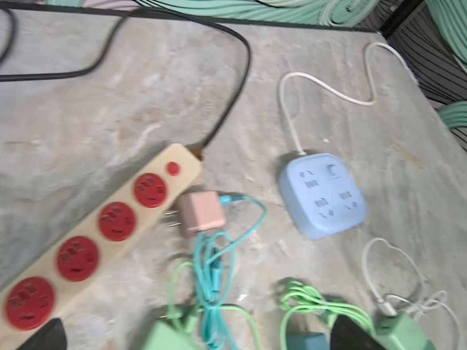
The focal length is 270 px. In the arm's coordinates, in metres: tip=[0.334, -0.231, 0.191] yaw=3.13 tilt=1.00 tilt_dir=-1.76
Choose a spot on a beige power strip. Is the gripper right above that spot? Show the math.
Beige power strip: at (77, 258)
Spot straight below the gripper: (151, 328)
Error right in the picture ≈ -0.070 m
Error up in the picture ≈ 0.050 m
Picture right, in the arm's axes = (cos(yaw), sin(yaw)) = (cos(3.13), sin(3.13)) = (-1.000, 0.012)
Picture up, in the arm's axes = (-sin(yaw), cos(yaw)) = (-0.012, -1.000)
Move = error right · picture right + error up · picture up = -0.070 · (-1.000, 0.012) + 0.050 · (-0.012, -1.000) = (0.069, -0.051) m
Target = tip + move = (0.334, -0.231) + (0.069, -0.051) = (0.403, -0.282) m
Length of the move = √(0.069² + (-0.051)²) = 0.086 m
Lined up (within 0.02 m)? 0.086 ≥ 0.02, so no
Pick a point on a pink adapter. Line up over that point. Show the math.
Pink adapter: at (200, 213)
Spot straight below the gripper: (151, 328)
Error right in the picture ≈ 0.043 m
Error up in the picture ≈ 0.101 m
Picture right, in the arm's axes = (cos(yaw), sin(yaw)) = (cos(3.13), sin(3.13)) = (-1.000, 0.012)
Picture up, in the arm's axes = (-sin(yaw), cos(yaw)) = (-0.012, -1.000)
Move = error right · picture right + error up · picture up = 0.043 · (-1.000, 0.012) + 0.101 · (-0.012, -1.000) = (-0.044, -0.100) m
Target = tip + move = (0.334, -0.231) + (-0.044, -0.100) = (0.290, -0.331) m
Length of the move = √((-0.044)² + (-0.100)²) = 0.109 m
Lined up already (within 0.02 m)? 0.109 ≥ 0.02, so no
